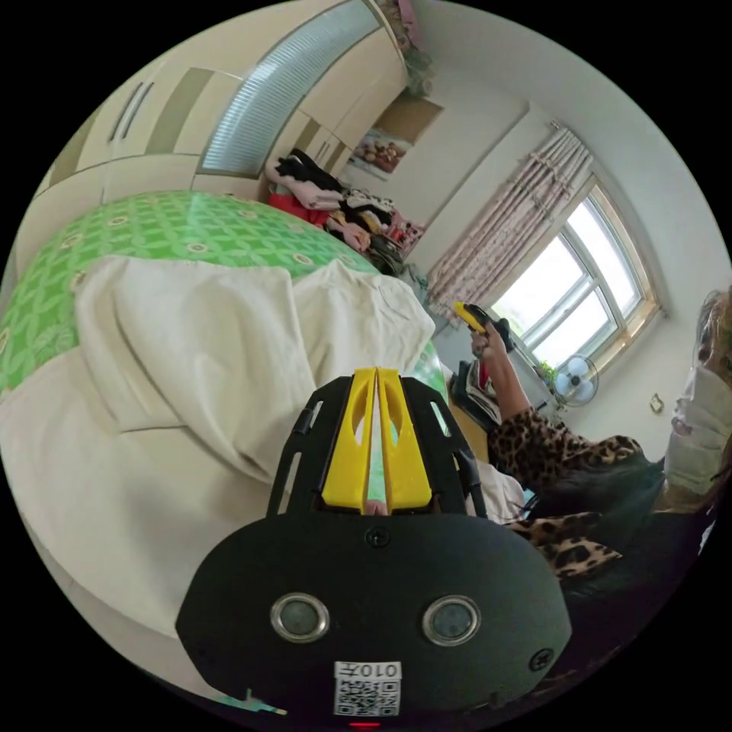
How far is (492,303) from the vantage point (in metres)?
1.81

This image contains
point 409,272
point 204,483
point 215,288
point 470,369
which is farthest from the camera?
point 409,272

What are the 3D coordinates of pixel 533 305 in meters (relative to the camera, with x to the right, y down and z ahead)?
(1.912, -0.777, 1.968)

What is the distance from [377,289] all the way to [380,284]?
44 millimetres

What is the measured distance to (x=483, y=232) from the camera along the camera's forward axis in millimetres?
1405

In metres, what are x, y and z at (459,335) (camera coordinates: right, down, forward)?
(0.939, -0.386, 2.069)

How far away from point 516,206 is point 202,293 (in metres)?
2.10

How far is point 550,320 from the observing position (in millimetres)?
1939

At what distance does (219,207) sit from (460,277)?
173.8 centimetres

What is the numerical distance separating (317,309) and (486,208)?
78.63 inches

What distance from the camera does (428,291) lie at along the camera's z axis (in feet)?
6.08

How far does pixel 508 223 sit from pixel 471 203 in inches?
15.11

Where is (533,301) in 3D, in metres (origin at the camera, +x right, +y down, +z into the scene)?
(1.893, -0.813, 1.939)

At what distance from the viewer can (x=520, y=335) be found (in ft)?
7.31

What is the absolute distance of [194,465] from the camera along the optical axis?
0.14 metres

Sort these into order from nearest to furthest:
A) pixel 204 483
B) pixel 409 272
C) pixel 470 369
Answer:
1. pixel 204 483
2. pixel 470 369
3. pixel 409 272

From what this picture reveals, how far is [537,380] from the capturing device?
79.11 inches

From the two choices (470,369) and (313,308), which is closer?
(313,308)

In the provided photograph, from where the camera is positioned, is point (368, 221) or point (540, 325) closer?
point (368, 221)

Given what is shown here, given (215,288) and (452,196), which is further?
(452,196)

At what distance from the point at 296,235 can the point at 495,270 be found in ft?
5.64

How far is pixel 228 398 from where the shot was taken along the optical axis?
0.616 ft

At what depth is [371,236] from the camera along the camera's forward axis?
5.166 ft
